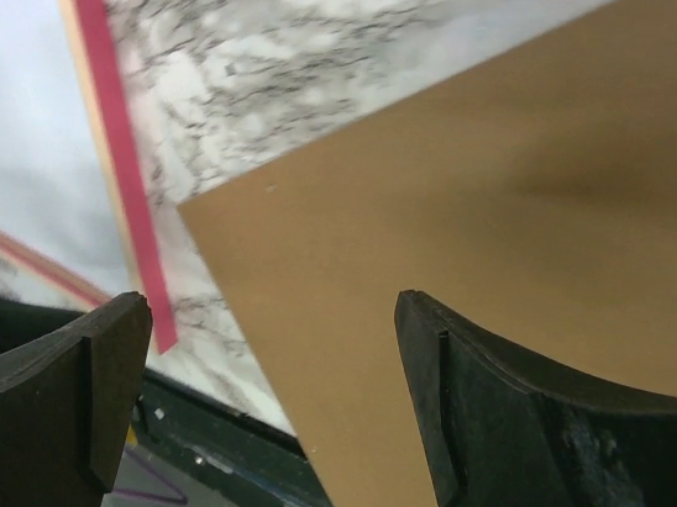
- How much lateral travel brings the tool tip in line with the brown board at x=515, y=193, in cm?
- 9.0cm right.
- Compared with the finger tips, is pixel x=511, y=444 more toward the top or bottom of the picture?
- Bottom.
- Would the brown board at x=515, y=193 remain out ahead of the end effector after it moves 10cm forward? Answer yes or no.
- No.
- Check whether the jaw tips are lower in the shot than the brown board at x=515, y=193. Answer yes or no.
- Yes.
